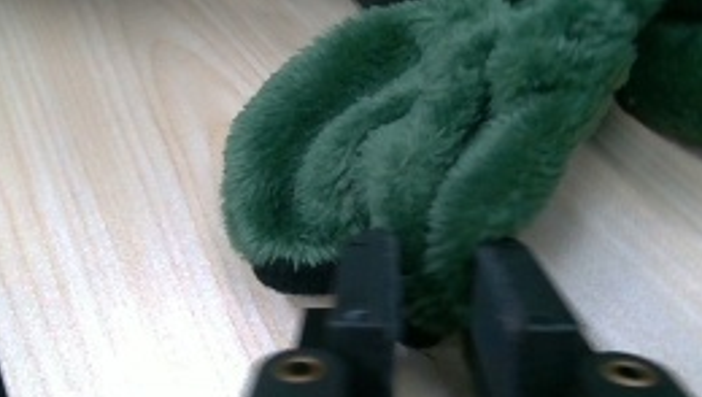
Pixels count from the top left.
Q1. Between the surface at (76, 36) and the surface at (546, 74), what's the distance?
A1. They're about 0.160 m apart.

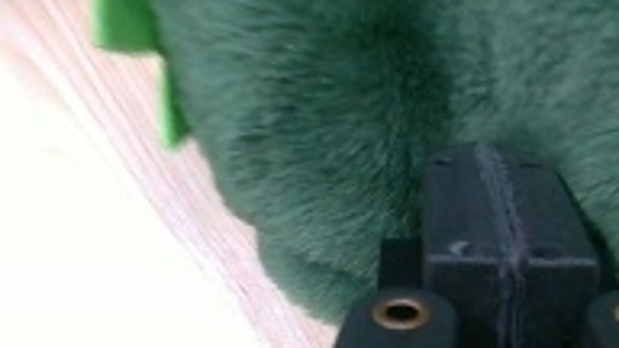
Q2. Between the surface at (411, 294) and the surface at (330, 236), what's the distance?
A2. They're about 0.028 m apart.

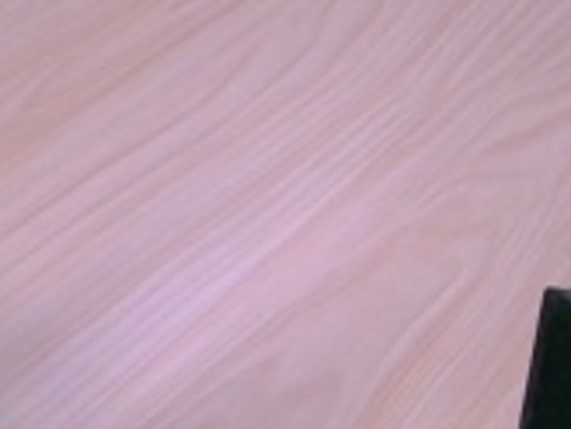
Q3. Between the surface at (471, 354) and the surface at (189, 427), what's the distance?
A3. They're about 0.113 m apart.

